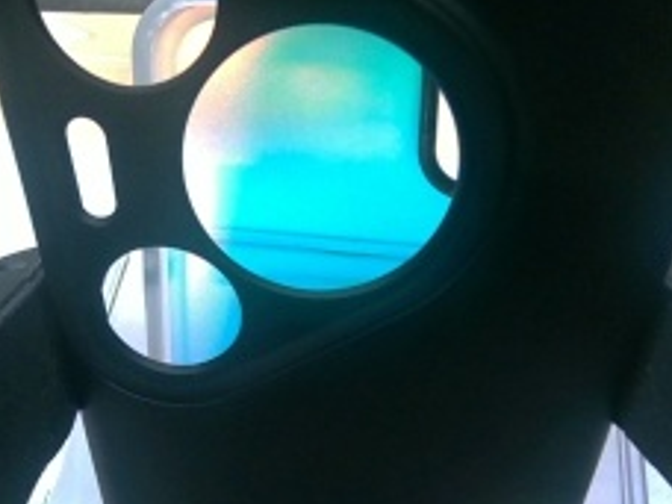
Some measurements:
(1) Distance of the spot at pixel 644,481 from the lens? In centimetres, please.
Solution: 17 centimetres
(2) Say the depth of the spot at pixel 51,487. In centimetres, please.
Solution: 17 centimetres
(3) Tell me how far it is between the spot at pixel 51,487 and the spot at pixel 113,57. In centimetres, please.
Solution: 21 centimetres
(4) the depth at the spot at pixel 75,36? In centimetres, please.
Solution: 32 centimetres
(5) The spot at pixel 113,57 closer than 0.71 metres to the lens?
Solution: yes
